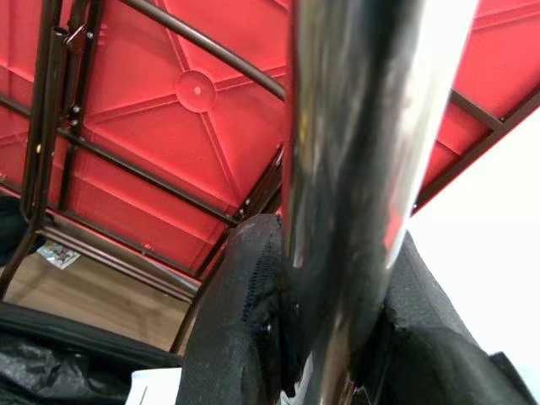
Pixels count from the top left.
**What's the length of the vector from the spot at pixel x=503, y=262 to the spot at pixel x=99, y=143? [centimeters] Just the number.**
82.9

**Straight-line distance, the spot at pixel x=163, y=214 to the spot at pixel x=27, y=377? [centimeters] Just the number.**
32.9

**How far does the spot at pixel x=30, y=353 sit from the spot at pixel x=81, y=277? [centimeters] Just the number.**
40.6

